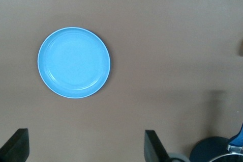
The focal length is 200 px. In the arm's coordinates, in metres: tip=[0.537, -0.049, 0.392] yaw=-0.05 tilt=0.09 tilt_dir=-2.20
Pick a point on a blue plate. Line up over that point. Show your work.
Blue plate: pixel (73, 62)
Going straight down, the gripper lands at: (103, 57)
Error right in the picture ~ -0.083 m
Error up in the picture ~ -0.013 m
Picture right, in the arm's axes = (cos(yaw), sin(yaw)) = (cos(-0.05), sin(-0.05)) = (0.999, -0.050)
Picture up, in the arm's axes = (-sin(yaw), cos(yaw)) = (0.050, 0.999)
Move = error right * picture right + error up * picture up = -0.083 * (0.999, -0.050) + (-0.013) * (0.050, 0.999) = (-0.084, -0.009) m
Goal = tip + move = (0.537, -0.049) + (-0.084, -0.009) = (0.453, -0.058) m
Length of the move = sqrt((-0.084)**2 + (-0.009)**2) = 0.084 m
Lined up before the move (within 0.02 m)? 0.084 >= 0.02, so no
